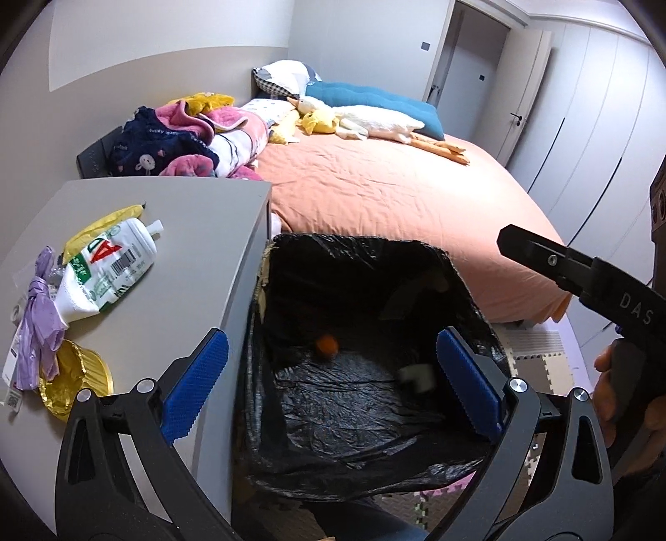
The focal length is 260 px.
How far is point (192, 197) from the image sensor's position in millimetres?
304

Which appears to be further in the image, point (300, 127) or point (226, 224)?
point (300, 127)

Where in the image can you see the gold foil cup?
(71, 385)

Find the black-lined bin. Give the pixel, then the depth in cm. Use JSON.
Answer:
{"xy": [375, 450], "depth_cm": 36.7}

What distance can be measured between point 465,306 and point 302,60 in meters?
2.818

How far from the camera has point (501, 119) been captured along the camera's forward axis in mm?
2109

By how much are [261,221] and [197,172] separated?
9.71 inches

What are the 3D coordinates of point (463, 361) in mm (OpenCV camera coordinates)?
(49, 37, 84)

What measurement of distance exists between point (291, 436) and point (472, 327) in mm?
355

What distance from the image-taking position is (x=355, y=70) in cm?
214.8

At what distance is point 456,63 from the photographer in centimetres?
275.8

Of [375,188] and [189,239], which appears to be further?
[375,188]

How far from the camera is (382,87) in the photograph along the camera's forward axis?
228.0 cm

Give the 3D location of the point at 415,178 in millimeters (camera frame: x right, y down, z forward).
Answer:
(370, -393, 1097)

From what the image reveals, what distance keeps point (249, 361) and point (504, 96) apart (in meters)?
3.352

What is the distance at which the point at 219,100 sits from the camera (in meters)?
0.692

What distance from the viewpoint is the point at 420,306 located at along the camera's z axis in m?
0.525

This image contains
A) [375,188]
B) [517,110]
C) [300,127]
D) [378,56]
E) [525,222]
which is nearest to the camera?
[375,188]

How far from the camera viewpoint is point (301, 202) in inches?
32.00
